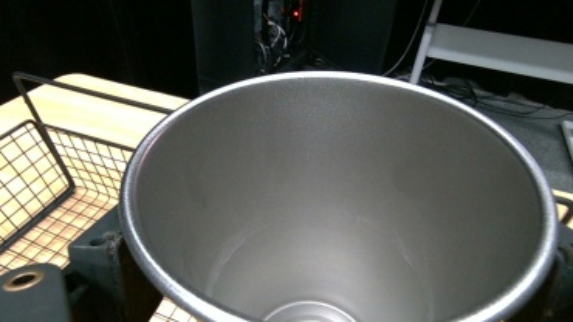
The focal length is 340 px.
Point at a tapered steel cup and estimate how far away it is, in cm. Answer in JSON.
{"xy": [339, 225], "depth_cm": 12.5}
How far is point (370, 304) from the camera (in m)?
0.129
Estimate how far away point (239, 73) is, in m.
1.508
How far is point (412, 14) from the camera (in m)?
1.596
